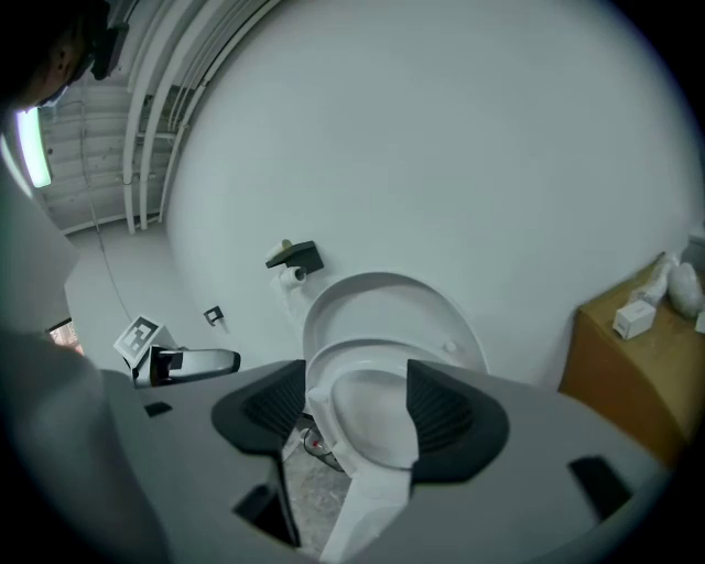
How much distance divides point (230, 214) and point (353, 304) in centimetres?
83.3

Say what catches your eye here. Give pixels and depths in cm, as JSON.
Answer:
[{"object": "seat", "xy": [370, 402], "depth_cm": 32.5}]

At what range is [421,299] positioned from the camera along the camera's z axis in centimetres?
26.0

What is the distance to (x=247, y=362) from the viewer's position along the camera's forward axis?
1200 millimetres

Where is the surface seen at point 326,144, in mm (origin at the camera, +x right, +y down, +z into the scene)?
(-72, -412, 421)

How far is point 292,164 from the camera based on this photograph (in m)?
0.489

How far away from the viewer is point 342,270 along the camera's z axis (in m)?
0.529

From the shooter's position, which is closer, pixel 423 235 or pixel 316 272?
pixel 423 235

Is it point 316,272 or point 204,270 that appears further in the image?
point 204,270

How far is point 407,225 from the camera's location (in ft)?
1.329

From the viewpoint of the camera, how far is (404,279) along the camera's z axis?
256 mm

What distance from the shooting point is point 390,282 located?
0.278 m

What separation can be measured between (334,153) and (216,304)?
4.521ft

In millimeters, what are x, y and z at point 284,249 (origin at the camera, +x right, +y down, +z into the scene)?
(-200, -94, 483)

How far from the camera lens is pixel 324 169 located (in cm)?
45.0

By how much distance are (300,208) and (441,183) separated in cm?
43.3

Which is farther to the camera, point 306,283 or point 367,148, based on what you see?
point 306,283

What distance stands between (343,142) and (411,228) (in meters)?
0.319
